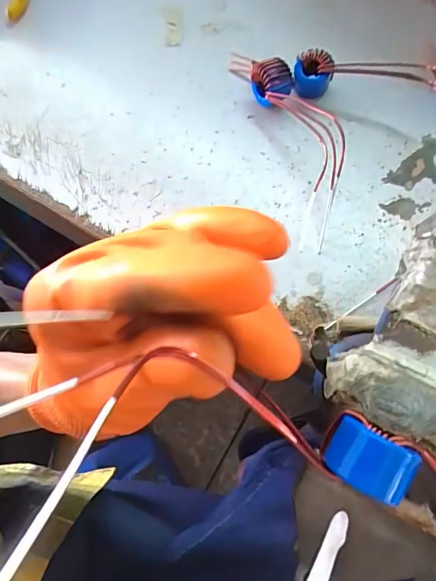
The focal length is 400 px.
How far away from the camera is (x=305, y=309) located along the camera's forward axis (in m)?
0.245

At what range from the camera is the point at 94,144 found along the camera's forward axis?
29.9cm

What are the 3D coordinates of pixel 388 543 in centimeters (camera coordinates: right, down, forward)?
(6.0, 9.0, 14.3)

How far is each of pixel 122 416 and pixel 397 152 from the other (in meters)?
0.256

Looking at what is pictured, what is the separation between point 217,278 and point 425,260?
10.1 centimetres

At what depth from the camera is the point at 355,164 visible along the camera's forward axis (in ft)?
0.934

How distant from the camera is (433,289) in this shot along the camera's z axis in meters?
0.165

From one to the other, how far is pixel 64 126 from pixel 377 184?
9.17 inches

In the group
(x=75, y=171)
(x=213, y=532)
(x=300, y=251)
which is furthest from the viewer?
(x=213, y=532)

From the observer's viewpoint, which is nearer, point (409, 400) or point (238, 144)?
point (409, 400)

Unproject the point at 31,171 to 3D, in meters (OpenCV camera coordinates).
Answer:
(-0.133, -0.085, 0.289)

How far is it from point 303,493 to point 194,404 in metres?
0.787

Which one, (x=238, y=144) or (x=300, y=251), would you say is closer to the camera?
(x=300, y=251)

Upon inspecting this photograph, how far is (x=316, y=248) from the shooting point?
10.21 inches

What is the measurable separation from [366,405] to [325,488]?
0.034 meters

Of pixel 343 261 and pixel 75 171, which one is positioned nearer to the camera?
pixel 343 261

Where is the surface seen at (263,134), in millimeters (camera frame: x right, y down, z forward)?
(33, -114, 296)

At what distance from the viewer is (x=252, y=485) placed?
339mm

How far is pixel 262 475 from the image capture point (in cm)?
34.3

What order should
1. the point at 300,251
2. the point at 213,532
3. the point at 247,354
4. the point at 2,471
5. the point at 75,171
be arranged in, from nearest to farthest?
the point at 247,354
the point at 300,251
the point at 75,171
the point at 213,532
the point at 2,471

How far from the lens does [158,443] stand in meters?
0.817

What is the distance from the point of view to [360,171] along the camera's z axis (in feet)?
0.929

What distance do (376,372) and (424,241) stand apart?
0.065m
